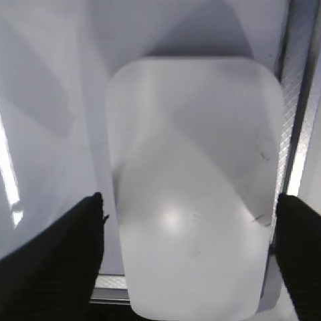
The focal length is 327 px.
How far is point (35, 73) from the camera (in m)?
0.14
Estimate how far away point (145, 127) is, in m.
0.12
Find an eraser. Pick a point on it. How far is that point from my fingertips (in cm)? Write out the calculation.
Where the fingertips would meet: pixel (188, 216), depth ~ 12.1 cm
Eraser: pixel (193, 168), depth ~ 12.1 cm
Ahead = object depth - fingertip depth = 12.1 - 12.1 = 0.0 cm
Right of the fingertips ~ 0.2 cm
Down from the fingertips ~ -1.8 cm
Total distance = sqrt(ahead**2 + right**2 + down**2) = sqrt(0.0**2 + 0.2**2 + (-1.8)**2) = 1.8 cm
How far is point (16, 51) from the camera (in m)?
0.13
